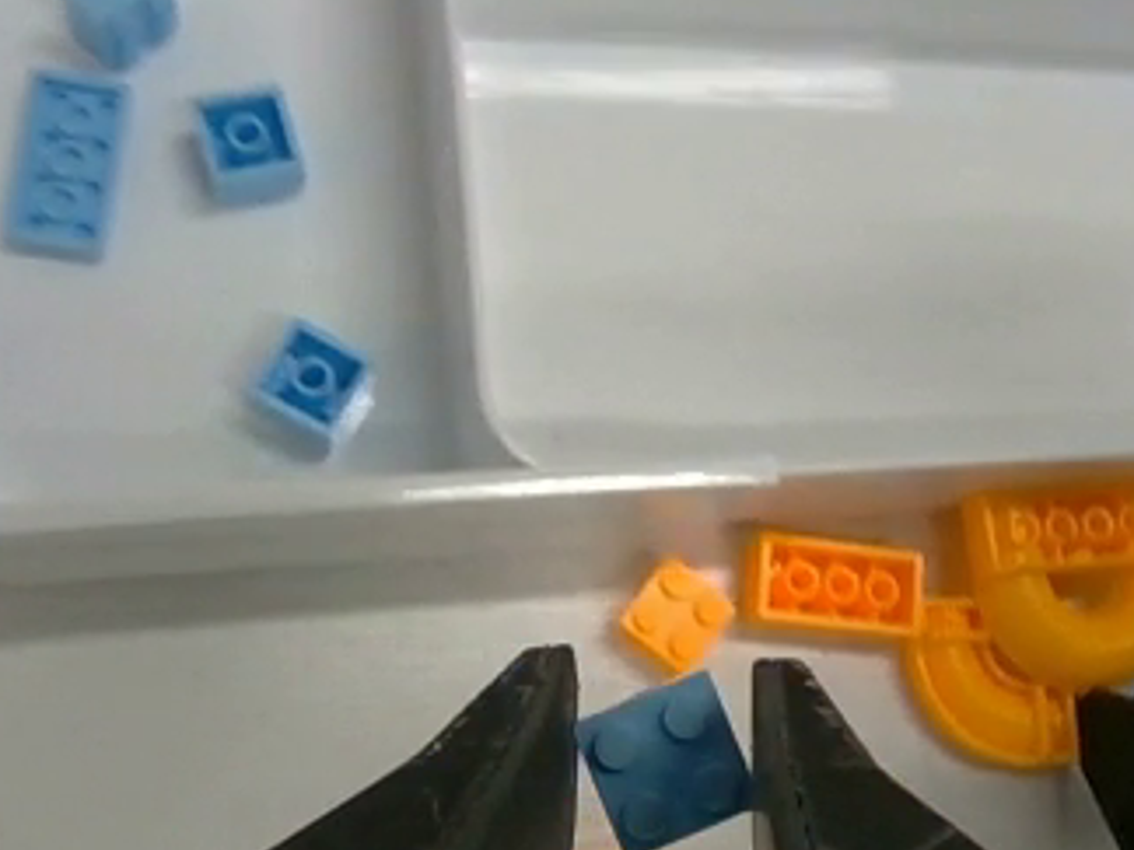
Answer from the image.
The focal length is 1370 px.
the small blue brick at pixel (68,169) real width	0.017 m
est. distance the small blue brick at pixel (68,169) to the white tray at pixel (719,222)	0.117 m
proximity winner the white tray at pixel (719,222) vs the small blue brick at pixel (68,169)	the small blue brick
